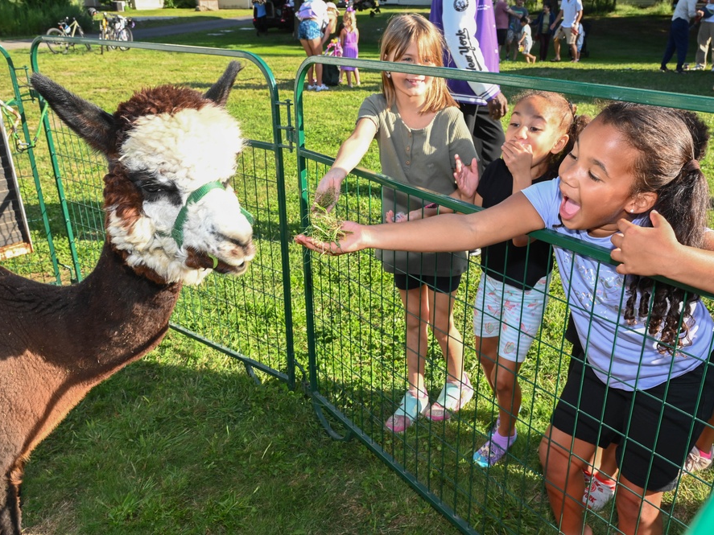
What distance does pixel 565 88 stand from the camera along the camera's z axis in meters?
1.65

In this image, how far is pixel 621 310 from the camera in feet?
5.77

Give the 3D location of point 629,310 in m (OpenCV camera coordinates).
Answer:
(0.77, 0.12, 1.70)

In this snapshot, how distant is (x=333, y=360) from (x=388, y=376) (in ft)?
1.81

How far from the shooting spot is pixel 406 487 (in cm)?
288

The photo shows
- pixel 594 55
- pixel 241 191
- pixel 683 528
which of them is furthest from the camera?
pixel 594 55

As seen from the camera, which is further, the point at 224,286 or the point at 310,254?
the point at 224,286

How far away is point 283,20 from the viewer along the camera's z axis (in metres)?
25.4

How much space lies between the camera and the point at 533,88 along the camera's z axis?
68.0 inches

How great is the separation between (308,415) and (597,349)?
1.80m

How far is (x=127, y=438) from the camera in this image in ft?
10.5

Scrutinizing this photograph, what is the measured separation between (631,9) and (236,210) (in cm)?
3849

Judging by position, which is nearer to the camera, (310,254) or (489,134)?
(310,254)

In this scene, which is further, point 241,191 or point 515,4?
point 515,4

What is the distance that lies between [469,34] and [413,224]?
2202 mm

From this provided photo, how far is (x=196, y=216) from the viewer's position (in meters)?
2.00

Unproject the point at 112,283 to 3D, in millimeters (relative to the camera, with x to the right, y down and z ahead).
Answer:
(-878, 58, 2207)

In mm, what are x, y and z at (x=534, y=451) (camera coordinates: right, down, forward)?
(865, 896, 2952)

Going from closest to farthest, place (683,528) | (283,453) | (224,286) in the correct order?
(683,528), (283,453), (224,286)

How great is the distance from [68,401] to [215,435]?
2.99 feet

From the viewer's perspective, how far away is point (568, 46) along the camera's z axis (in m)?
19.5

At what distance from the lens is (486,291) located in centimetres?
266

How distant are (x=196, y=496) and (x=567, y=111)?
92.8 inches
